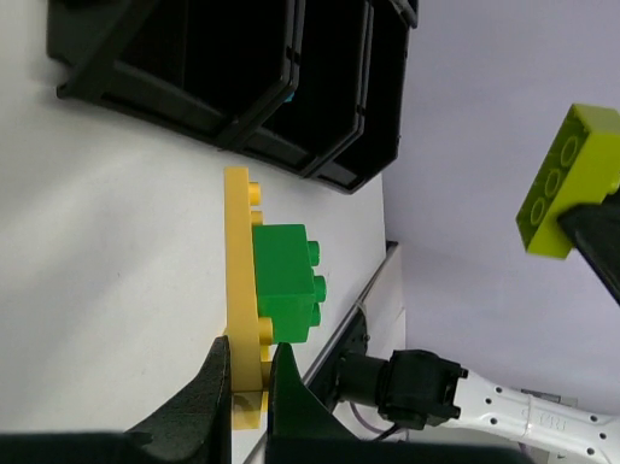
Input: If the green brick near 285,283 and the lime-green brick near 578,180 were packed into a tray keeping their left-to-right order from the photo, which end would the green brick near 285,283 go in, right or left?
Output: Left.
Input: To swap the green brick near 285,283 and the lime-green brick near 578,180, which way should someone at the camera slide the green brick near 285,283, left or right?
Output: Right.
